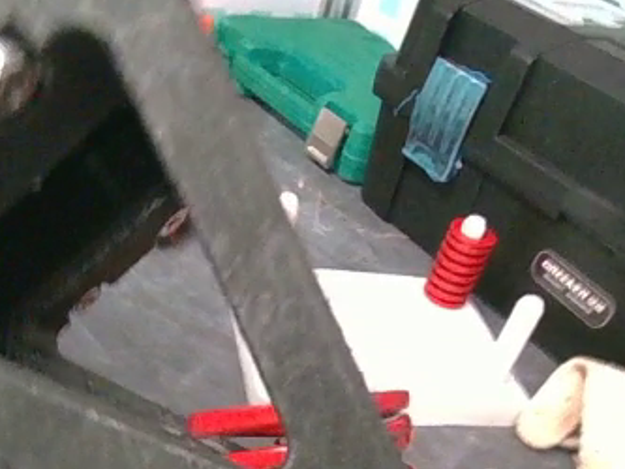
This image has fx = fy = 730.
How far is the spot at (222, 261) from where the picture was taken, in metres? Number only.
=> 0.061
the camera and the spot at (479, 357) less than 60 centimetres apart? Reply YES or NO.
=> YES
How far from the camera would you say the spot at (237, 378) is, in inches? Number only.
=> 14.9
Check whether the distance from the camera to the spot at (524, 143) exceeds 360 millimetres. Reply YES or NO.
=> YES
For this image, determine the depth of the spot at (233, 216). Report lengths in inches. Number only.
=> 2.4
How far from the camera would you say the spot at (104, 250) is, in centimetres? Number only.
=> 10.4
